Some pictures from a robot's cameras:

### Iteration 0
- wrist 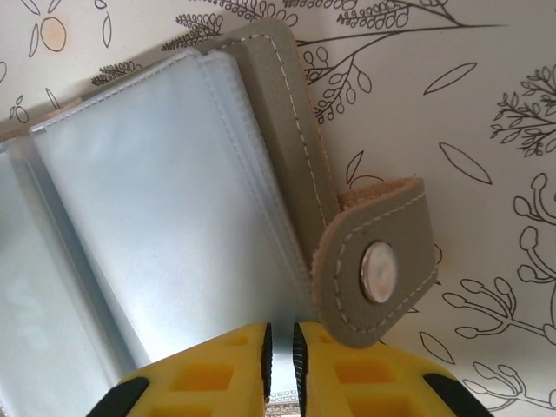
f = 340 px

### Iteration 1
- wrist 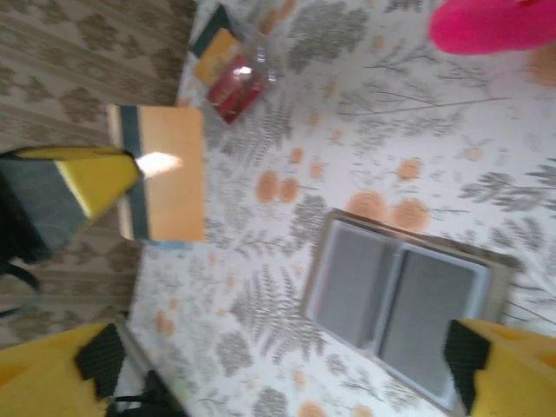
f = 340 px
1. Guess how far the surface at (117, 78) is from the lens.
0.666 m.
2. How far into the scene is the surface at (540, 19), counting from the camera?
0.186 m.
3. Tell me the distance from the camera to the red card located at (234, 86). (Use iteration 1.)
0.442 m.
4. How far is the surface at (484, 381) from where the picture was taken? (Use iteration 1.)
0.078 m.
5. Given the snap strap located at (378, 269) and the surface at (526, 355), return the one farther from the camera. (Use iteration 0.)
The surface at (526, 355).
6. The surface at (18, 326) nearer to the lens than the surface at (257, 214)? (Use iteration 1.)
No.
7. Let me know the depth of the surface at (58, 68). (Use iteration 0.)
0.099 m.
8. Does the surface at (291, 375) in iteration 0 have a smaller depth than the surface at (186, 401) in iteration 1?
Yes.
